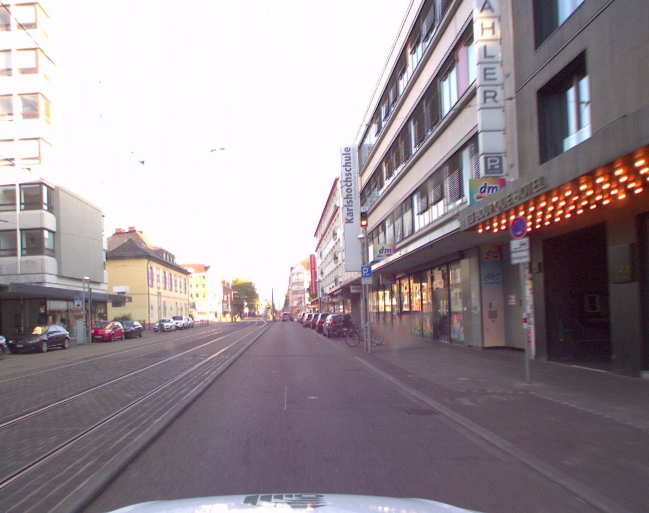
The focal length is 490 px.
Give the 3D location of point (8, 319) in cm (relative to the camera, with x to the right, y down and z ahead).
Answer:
(-2319, 455, 3329)

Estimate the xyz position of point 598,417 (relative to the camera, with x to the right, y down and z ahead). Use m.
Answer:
(3.63, 2.15, 6.73)

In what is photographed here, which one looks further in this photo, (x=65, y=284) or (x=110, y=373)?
(x=65, y=284)

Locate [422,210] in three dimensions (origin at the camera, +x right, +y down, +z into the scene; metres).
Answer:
(4.24, -1.95, 22.81)

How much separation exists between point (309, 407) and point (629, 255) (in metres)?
6.75

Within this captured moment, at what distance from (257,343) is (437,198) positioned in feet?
38.1

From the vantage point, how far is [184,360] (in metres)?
15.6

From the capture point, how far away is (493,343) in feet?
54.6

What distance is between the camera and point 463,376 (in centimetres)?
1110

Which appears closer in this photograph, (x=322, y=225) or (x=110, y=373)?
(x=110, y=373)

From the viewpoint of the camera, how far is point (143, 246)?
62.4m

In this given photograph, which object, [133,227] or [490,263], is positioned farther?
[133,227]

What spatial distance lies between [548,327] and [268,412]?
8.41 metres

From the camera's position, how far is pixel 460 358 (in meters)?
14.7

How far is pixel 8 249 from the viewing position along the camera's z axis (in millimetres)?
32690

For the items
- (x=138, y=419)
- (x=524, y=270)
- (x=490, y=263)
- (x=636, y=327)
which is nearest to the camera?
(x=138, y=419)

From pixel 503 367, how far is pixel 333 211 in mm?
51651

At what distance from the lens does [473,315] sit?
17.5m

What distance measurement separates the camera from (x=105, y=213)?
45404mm

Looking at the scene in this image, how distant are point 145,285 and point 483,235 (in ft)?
165

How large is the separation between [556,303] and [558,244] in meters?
1.47

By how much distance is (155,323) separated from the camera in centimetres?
5987

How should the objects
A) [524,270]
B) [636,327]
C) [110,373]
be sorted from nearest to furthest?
[636,327], [110,373], [524,270]
